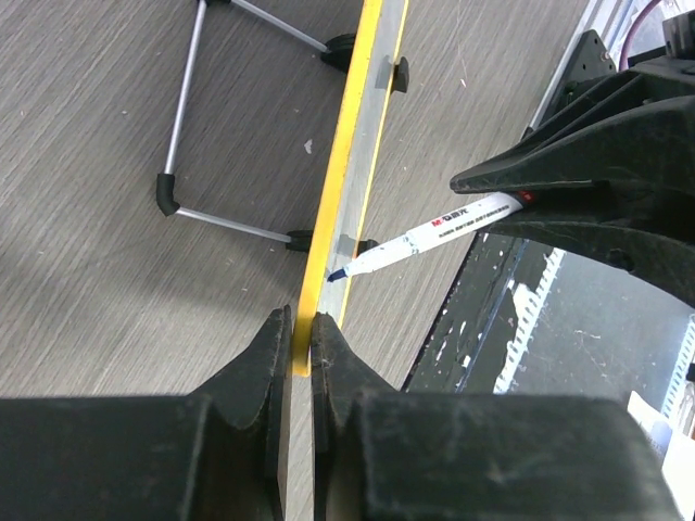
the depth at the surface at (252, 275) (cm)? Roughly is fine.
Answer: 33cm
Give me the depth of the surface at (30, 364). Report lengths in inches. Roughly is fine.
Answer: 10in
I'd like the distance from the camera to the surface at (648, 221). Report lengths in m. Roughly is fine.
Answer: 0.15m
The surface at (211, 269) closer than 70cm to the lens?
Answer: yes
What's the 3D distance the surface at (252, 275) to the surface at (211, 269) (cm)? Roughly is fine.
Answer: 3cm
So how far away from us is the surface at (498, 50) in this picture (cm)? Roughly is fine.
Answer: 48cm
